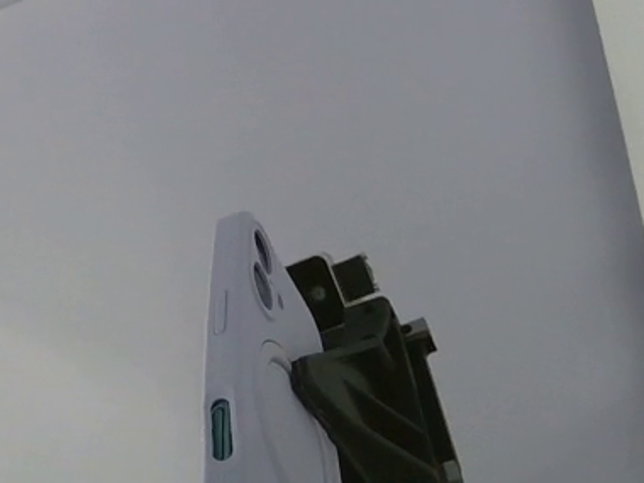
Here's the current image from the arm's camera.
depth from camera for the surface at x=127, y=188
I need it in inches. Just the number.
27.0

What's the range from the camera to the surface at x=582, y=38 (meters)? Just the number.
0.664

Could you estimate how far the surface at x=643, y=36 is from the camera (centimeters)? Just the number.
56.6

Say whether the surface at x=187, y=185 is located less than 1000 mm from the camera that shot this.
yep

